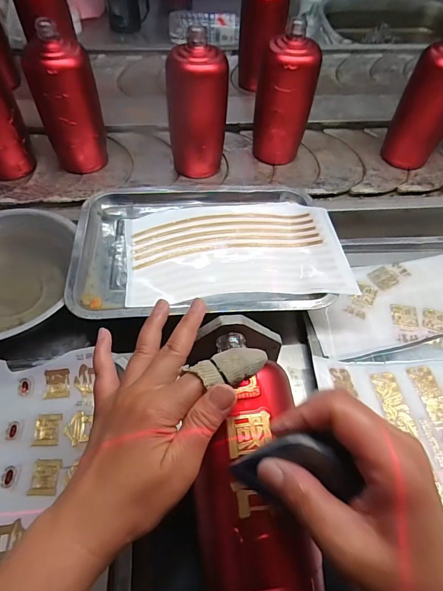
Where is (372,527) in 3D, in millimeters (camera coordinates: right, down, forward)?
(74, 114, 182)

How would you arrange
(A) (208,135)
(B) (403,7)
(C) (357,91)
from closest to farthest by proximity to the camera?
(A) (208,135) → (C) (357,91) → (B) (403,7)

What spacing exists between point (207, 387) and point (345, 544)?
0.366 feet

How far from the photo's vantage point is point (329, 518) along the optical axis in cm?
18.7

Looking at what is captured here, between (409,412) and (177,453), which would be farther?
(409,412)

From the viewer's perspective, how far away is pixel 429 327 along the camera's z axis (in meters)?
0.466

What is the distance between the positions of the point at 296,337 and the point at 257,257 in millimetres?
110

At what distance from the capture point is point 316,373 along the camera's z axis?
398 millimetres

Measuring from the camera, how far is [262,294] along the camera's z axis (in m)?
0.429

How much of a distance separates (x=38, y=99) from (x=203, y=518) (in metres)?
0.540

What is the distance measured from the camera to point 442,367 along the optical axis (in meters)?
0.433

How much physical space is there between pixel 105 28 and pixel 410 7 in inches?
35.09

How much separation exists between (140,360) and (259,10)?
2.251 ft

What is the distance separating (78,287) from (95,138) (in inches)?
10.80

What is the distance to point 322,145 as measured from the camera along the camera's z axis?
2.140 feet

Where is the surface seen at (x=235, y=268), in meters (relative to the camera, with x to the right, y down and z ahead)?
(0.017, -0.033, 0.446)

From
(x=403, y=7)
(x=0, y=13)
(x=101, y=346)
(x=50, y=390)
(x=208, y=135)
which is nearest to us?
(x=101, y=346)

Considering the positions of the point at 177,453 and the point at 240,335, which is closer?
the point at 177,453

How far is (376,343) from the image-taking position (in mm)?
450

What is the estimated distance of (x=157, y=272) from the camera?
0.443 metres

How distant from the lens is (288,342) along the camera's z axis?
1.479ft

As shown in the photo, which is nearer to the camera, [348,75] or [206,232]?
[206,232]

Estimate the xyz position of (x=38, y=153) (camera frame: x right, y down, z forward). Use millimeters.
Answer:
(-302, -235, 610)
